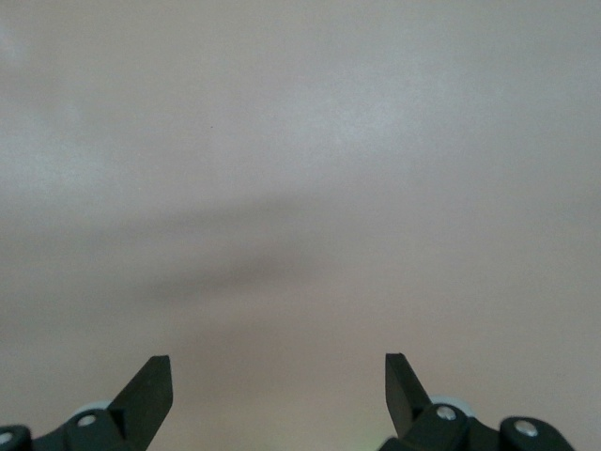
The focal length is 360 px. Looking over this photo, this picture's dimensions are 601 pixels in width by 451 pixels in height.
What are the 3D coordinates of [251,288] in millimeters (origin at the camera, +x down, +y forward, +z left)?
(107, 630, 90)

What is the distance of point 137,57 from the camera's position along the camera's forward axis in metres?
0.551

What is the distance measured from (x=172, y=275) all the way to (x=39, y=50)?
402 millimetres

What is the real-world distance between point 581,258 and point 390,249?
32.7 centimetres

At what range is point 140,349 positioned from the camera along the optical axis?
65.5cm

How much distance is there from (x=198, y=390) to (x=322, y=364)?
9.28 inches

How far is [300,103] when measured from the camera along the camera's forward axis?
56.4cm

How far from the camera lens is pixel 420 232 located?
1.987ft

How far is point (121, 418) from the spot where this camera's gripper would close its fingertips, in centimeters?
6.7

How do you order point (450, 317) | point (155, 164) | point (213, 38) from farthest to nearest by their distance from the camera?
point (450, 317), point (155, 164), point (213, 38)

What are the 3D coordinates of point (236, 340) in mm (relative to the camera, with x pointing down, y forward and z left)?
(204, 650, 120)

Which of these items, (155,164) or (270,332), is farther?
(270,332)

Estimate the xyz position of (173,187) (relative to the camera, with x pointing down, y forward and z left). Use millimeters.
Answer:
(-65, 593, 212)

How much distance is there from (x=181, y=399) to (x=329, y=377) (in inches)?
10.98

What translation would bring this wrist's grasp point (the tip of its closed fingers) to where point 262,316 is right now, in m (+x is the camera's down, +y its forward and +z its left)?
(0.097, 0.477, 0.060)

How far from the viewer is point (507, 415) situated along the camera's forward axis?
676 mm

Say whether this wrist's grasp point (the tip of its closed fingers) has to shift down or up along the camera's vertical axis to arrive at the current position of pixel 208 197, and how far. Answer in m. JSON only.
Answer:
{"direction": "up", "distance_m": 0.108}

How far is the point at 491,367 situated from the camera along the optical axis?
656 mm

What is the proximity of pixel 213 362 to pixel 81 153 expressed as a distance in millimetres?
421

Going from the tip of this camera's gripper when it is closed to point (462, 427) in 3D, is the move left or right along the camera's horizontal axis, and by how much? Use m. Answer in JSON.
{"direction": "right", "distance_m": 0.054}

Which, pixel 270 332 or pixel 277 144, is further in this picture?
pixel 270 332

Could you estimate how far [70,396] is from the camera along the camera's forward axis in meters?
0.674

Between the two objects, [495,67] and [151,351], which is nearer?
[495,67]

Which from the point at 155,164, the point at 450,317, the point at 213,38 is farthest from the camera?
the point at 450,317

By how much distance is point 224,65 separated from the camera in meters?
0.553

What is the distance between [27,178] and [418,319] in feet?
2.299

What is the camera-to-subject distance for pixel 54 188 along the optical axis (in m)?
0.594
